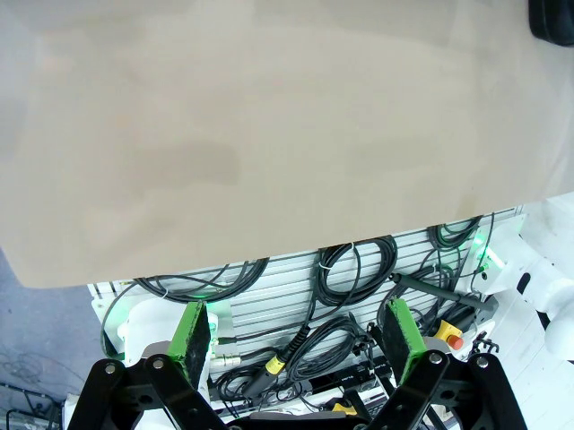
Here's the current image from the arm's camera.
the camera and point (x=282, y=107) more than 10cm apart? Answer yes or no.
Answer: Yes
Given point (x=249, y=263) and point (x=343, y=405), return the one closer to the camera.
Answer: Point (x=249, y=263)
Note to self: check how much farther point (x=265, y=380) is from the camera than point (x=100, y=98).
Answer: 44.2cm
How far off is point (x=419, y=260) from whoever took this picture?
Answer: 68.0cm
depth of point (x=543, y=59)
Answer: 33.7cm
